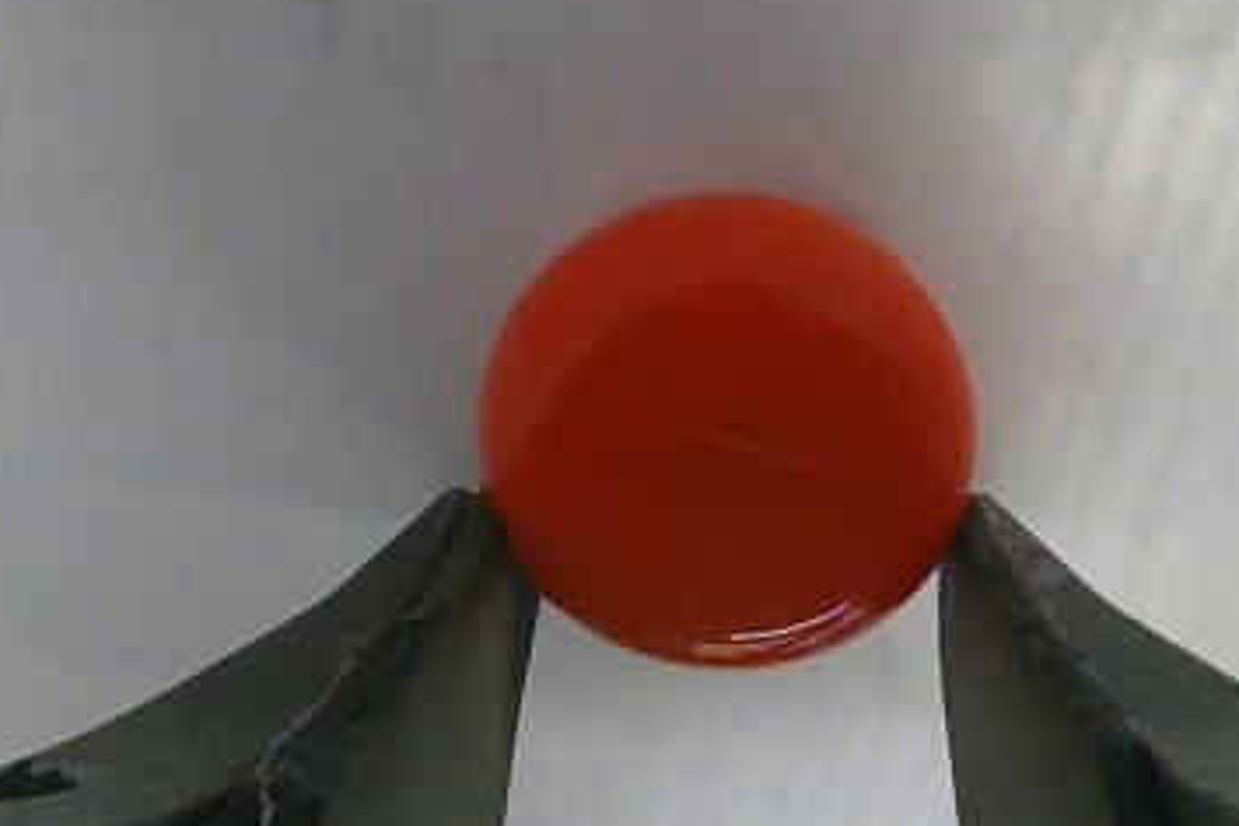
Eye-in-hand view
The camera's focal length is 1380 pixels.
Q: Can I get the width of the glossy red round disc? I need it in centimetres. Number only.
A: 4.6
